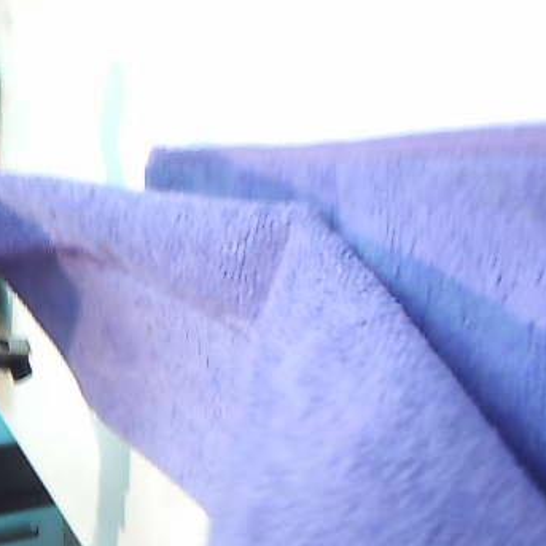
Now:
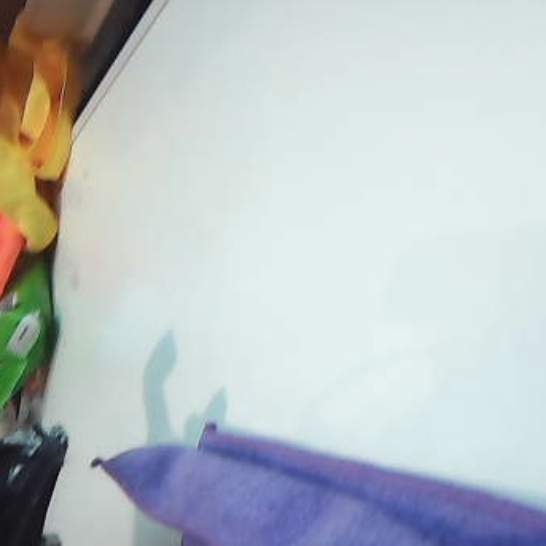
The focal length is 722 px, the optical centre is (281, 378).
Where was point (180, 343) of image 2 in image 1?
[124, 60]
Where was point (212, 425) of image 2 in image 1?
[161, 148]
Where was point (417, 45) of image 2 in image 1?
out of view
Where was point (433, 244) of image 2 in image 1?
out of view
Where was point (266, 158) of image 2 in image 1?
out of view
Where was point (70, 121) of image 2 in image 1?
out of view
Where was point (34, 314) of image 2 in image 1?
out of view
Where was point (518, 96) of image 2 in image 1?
out of view
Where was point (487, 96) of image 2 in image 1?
out of view
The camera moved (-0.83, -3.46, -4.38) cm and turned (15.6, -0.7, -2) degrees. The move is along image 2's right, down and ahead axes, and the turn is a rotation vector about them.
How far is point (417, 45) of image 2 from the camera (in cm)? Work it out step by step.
Same point in image 1: out of view, so can't triangulate
Estimated depth ~ 23.5 cm
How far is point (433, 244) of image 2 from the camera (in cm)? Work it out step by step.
Same point in image 1: out of view, so can't triangulate
Estimated depth ~ 22.4 cm
